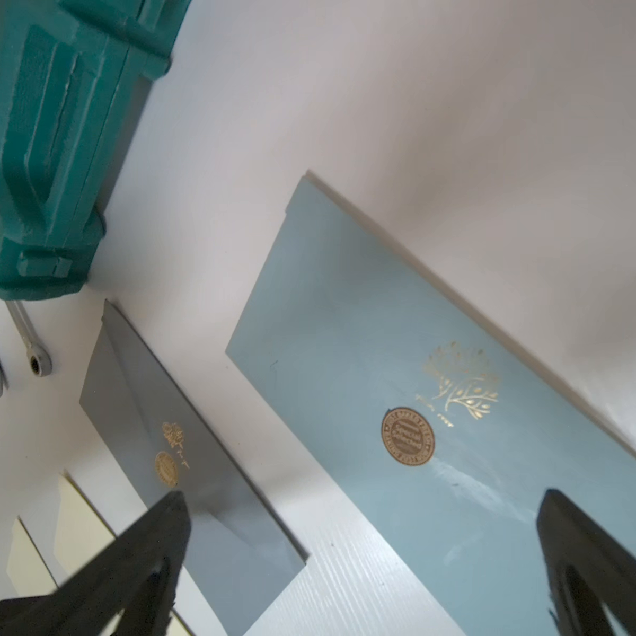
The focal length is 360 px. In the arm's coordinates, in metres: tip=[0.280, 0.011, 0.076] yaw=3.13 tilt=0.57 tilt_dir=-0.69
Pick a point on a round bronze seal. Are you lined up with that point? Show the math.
Round bronze seal: pixel (408, 437)
Where the gripper would land: (433, 415)
Error right in the image ~ -0.011 m
Error up in the image ~ -0.012 m
Image right, in the arm's axes = (cos(yaw), sin(yaw)) = (cos(3.13), sin(3.13)) = (-1.000, 0.012)
Image up, in the arm's axes = (-sin(yaw), cos(yaw)) = (-0.012, -1.000)
Move = error right * image right + error up * image up = -0.011 * (-1.000, 0.012) + (-0.012) * (-0.012, -1.000) = (0.011, 0.012) m
New position = tip + move = (0.280, 0.011) + (0.011, 0.012) = (0.291, 0.023) m
Length of the move = sqrt(0.011**2 + 0.012**2) = 0.016 m
Lined up (within 0.02 m)? 0.016 < 0.02, so yes
